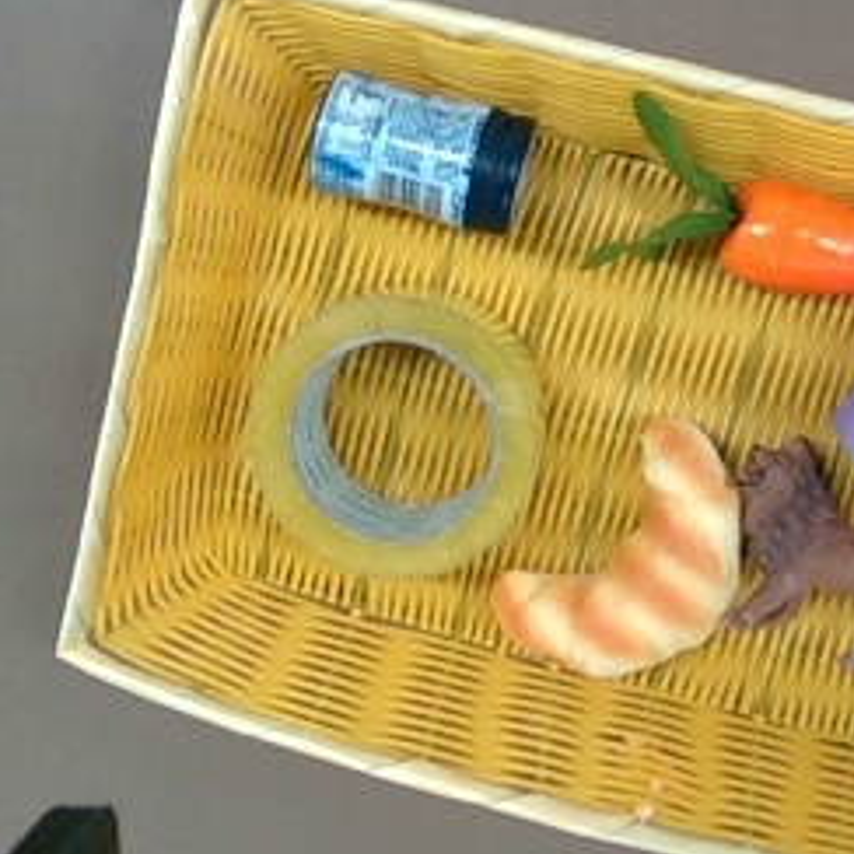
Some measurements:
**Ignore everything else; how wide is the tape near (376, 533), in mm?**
113 millimetres

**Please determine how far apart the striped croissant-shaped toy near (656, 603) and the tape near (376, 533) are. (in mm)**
113 millimetres

